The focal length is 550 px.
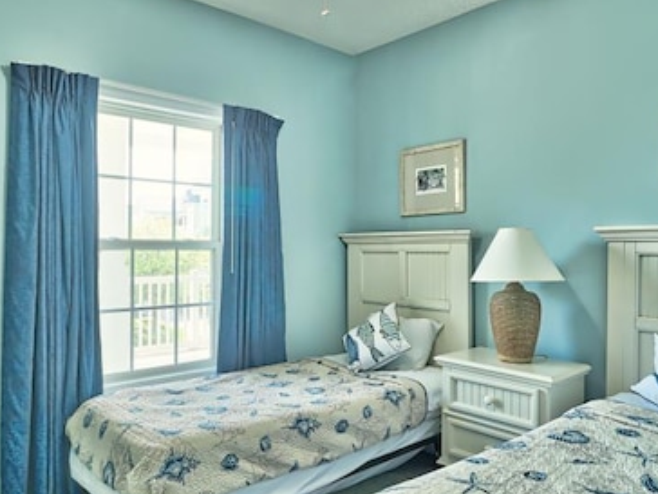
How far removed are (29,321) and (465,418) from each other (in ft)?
7.16

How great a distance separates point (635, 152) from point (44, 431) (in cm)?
315

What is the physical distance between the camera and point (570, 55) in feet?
9.46

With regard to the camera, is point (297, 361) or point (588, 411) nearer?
point (588, 411)

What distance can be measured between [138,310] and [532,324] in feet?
7.07

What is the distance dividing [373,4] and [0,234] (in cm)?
236

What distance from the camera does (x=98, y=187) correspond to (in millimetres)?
2959

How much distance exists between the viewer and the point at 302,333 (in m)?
3.81

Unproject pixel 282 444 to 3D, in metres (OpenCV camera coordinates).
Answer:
(-0.19, 0.84, 2.34)

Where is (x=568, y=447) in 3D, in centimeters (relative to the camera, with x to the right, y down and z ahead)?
(79, 66, 176)

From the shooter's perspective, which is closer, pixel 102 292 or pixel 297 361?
pixel 102 292

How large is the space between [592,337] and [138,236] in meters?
2.53

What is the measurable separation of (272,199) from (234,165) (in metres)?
0.33

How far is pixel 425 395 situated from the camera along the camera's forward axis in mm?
2930

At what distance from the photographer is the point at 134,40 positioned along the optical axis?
3088 mm

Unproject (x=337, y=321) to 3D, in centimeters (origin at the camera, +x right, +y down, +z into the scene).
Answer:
(7, 55, 403)

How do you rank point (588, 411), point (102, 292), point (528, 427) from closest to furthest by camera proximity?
point (588, 411), point (528, 427), point (102, 292)

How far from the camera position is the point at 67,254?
2769mm

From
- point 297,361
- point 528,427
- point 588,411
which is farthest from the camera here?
point 297,361

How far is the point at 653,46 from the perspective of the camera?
2571 millimetres

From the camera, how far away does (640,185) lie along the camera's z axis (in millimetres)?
2598

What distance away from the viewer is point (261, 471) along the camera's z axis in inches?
88.8
